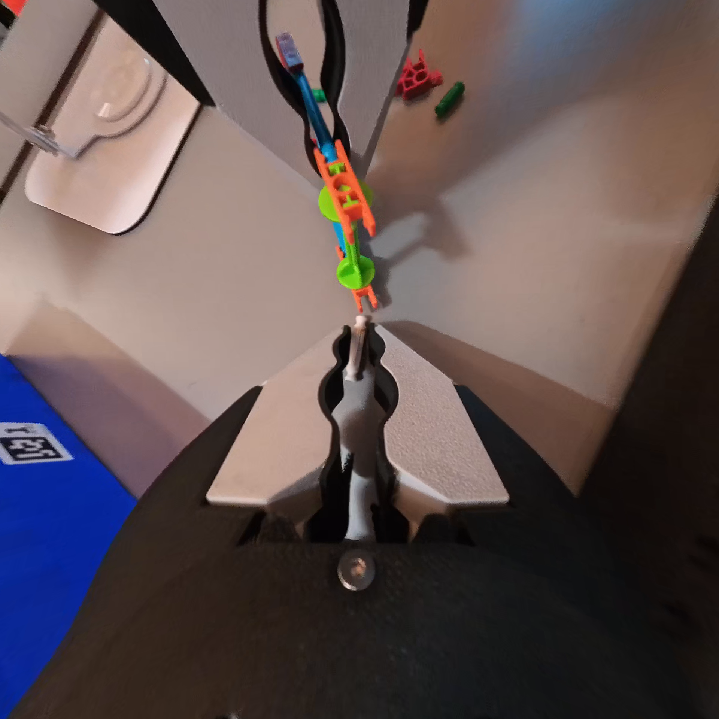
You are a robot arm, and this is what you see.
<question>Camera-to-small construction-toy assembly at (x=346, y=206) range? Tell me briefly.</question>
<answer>Around 0.095 metres.</answer>
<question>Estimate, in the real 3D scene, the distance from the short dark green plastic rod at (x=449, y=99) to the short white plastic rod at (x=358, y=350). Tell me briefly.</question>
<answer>Looks like 0.141 metres.</answer>
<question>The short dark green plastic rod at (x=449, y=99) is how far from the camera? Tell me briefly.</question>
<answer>About 0.158 metres.</answer>
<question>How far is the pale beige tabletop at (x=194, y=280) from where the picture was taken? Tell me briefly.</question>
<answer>0.197 metres, roughly.</answer>
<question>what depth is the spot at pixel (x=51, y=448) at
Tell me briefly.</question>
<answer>Close to 0.176 metres.</answer>
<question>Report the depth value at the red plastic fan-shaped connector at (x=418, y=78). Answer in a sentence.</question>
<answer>I'd say 0.168 metres.</answer>
